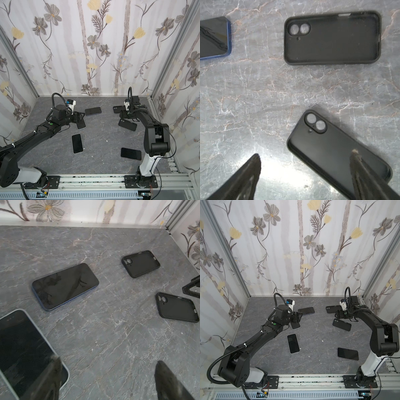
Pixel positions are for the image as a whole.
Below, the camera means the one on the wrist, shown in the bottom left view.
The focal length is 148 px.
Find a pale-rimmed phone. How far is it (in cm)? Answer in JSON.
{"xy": [19, 350], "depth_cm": 24.2}
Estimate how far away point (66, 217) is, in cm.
47.9
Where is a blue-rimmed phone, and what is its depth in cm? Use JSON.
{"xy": [65, 286], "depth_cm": 33.5}
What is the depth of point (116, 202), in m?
0.527
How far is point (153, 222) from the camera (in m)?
0.712
